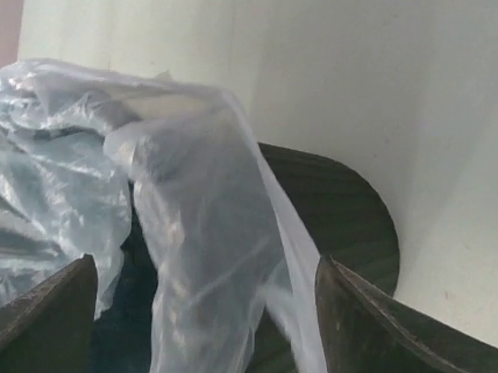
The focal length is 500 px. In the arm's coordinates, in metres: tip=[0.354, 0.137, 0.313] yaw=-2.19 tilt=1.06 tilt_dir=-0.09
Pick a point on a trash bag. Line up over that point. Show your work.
Trash bag: pixel (63, 140)
Going straight down, the gripper lands at: (476, 221)
Gap right in the image ≈ -0.148 m
Gap up in the image ≈ 0.052 m
Image right, in the arm's axes = (cos(yaw), sin(yaw)) = (cos(-2.19), sin(-2.19)) = (-0.580, -0.814)
Image up, in the arm's axes = (-sin(yaw), cos(yaw)) = (0.814, -0.580)
Move = gap right × image right + gap up × image up = -0.148 × (-0.580, -0.814) + 0.052 × (0.814, -0.580) = (0.128, 0.090) m
New position = tip + move = (0.354, 0.137) + (0.128, 0.090) = (0.482, 0.227) m
Length of the move = √(0.128² + 0.090²) = 0.156 m
Lined up to begin with (within 0.02 m)? 0.156 ≥ 0.02, so no
